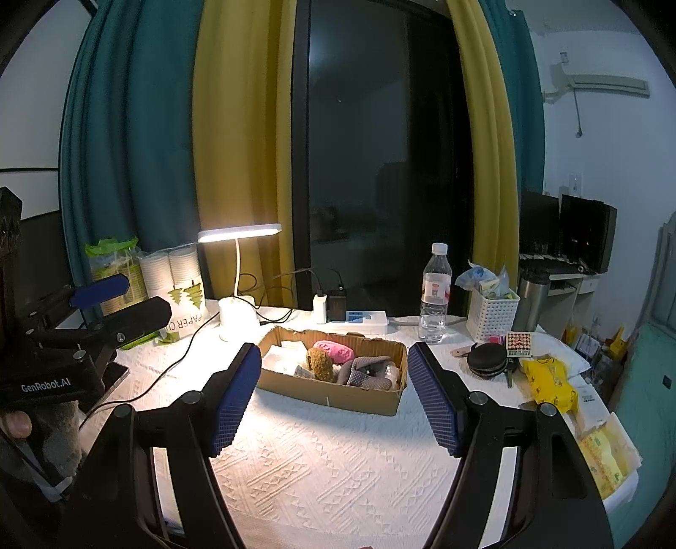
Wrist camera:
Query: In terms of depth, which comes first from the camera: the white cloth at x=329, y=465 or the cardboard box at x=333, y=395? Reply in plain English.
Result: The white cloth, it seems.
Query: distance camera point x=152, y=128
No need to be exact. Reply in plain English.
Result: 0.54 metres or so.
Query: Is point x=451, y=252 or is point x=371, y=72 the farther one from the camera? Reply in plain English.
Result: Point x=451, y=252 sits farther back.
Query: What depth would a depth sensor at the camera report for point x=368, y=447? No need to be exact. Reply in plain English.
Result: I'd estimate 0.31 metres.
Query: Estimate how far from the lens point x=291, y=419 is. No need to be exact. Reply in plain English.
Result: Maybe 0.37 metres.
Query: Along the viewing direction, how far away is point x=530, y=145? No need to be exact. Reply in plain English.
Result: 1.11 metres from the camera.
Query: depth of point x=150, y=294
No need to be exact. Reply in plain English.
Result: I'd say 0.49 metres.
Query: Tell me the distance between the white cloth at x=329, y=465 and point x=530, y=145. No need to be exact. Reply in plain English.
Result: Somewhere around 1.81 metres.
